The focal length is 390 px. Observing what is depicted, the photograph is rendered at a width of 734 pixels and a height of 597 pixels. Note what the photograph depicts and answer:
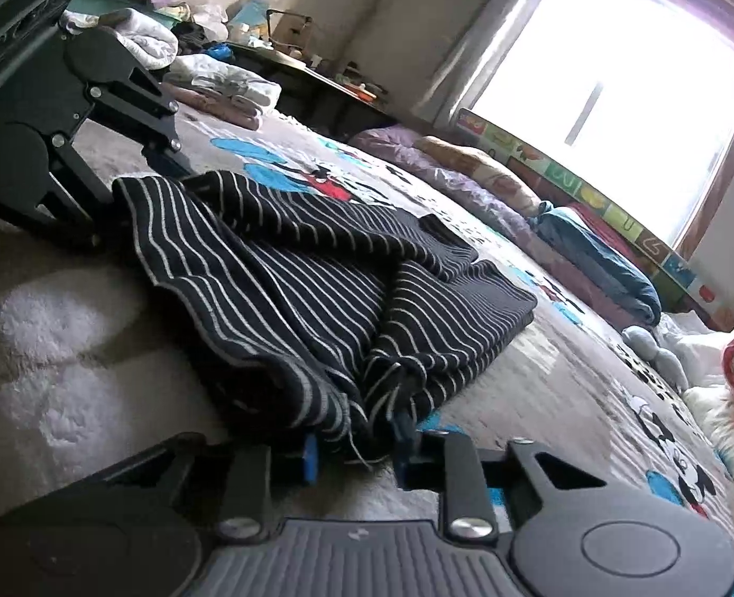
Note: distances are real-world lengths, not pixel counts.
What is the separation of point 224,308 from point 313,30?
2.371 meters

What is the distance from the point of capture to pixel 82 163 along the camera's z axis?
14.8 centimetres

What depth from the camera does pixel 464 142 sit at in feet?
5.917

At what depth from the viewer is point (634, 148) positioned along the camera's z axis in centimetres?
149.9

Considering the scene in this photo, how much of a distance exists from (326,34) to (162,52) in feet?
6.216

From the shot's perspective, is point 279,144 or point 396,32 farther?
point 396,32

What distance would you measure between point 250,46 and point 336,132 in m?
0.860

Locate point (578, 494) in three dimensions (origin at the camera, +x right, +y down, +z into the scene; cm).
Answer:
(3.8, 3.4, 5.6)

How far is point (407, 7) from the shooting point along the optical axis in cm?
187.2

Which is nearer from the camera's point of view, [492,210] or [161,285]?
[161,285]

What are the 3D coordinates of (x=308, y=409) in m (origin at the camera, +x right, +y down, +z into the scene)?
(-0.016, 0.030, 0.104)

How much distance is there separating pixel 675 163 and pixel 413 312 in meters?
2.010

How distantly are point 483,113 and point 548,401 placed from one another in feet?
6.312

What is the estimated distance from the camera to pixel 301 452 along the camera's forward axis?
0.092m

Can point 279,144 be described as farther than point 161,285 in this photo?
Yes

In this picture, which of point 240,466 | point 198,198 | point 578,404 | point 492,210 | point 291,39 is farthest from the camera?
point 291,39

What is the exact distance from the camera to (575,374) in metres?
0.383

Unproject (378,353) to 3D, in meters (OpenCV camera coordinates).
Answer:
(0.005, 0.025, 0.175)

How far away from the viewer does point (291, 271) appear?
210 mm

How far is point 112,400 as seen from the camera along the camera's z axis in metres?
0.105

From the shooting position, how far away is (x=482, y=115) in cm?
183.0

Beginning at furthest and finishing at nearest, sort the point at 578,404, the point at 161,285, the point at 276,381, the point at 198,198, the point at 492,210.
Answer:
the point at 492,210, the point at 578,404, the point at 198,198, the point at 161,285, the point at 276,381

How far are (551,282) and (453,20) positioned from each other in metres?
1.633
